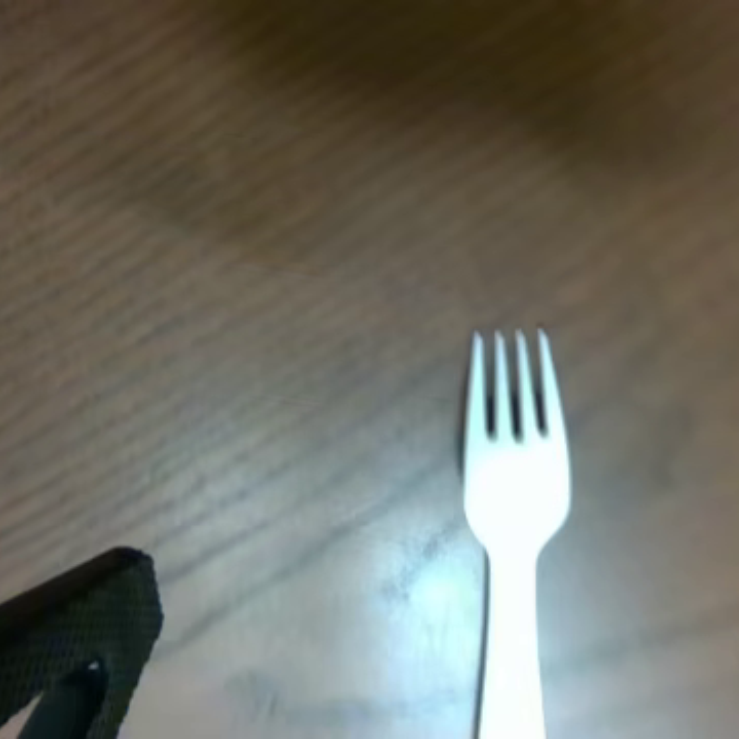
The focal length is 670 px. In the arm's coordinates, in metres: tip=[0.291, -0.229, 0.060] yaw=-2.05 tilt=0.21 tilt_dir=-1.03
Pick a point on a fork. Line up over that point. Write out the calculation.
Fork: pixel (516, 448)
Spot straight below the gripper: (415, 437)
Error right in the image ~ 0.025 m
Error up in the image ~ -0.003 m
Image right, in the arm's axes = (cos(yaw), sin(yaw)) = (cos(-2.05), sin(-2.05)) = (-0.461, -0.887)
Image up, in the arm's axes = (-sin(yaw), cos(yaw)) = (0.887, -0.461)
Move = error right * image right + error up * image up = 0.025 * (-0.461, -0.887) + (-0.003) * (0.887, -0.461) = (-0.014, -0.021) m
Target = tip + move = (0.291, -0.229) + (-0.014, -0.021) = (0.277, -0.250) m
Distance to move = sqrt((-0.014)**2 + (-0.021)**2) = 0.025 m
Lined up already (within 0.02 m)? 0.025 >= 0.02, so no
